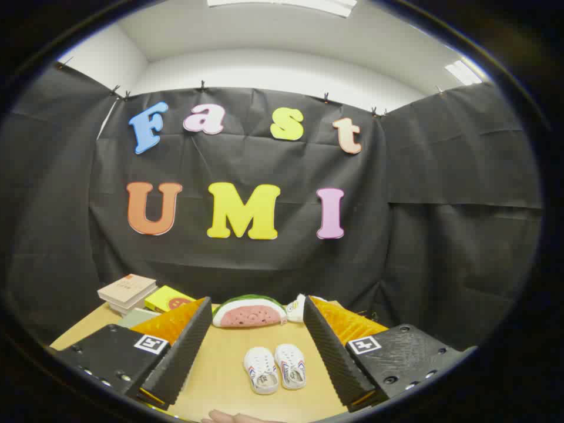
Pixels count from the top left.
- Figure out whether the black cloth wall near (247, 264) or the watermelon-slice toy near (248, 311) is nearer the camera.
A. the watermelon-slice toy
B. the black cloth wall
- A
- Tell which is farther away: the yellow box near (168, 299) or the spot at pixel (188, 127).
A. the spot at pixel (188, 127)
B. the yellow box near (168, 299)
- A
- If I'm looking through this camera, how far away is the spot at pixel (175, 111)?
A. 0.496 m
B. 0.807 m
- B
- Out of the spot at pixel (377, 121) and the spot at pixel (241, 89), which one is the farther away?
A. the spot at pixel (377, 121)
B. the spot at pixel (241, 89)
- A
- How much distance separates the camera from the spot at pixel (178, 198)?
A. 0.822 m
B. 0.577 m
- A
